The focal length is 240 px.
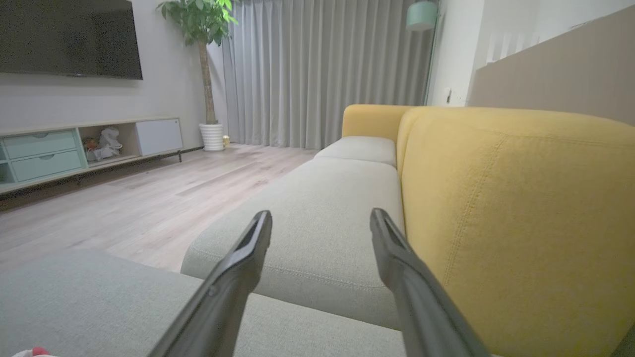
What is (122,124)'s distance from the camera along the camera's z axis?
2.226 metres

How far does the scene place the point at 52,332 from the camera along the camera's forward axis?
12.31 inches

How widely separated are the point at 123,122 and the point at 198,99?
55.62 inches

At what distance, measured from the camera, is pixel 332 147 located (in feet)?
6.518

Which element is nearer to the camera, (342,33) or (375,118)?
(375,118)

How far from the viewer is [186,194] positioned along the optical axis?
72.83 inches

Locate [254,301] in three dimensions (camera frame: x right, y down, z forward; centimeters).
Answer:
(-10.7, 17.5, 41.1)

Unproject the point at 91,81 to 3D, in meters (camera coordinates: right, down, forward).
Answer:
(-2.023, -1.043, 2.090)

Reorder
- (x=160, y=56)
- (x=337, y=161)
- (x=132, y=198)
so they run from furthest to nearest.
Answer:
1. (x=160, y=56)
2. (x=132, y=198)
3. (x=337, y=161)

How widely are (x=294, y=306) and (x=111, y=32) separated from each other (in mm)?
3006

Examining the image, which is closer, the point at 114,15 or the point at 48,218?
the point at 48,218

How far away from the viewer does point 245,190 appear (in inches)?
77.61

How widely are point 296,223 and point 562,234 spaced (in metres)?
0.523

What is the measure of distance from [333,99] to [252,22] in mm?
1589

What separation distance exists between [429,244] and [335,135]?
11.096 ft

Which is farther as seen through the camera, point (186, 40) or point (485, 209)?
point (186, 40)

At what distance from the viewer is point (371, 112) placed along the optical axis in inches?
102.35

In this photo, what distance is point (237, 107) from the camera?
390.1cm

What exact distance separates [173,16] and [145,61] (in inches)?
26.67

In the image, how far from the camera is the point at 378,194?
929mm

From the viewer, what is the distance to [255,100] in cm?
379.0

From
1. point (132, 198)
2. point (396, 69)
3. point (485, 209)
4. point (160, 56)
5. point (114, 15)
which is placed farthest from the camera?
point (396, 69)

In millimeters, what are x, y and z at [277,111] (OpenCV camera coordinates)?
(-623, -1334, 3764)
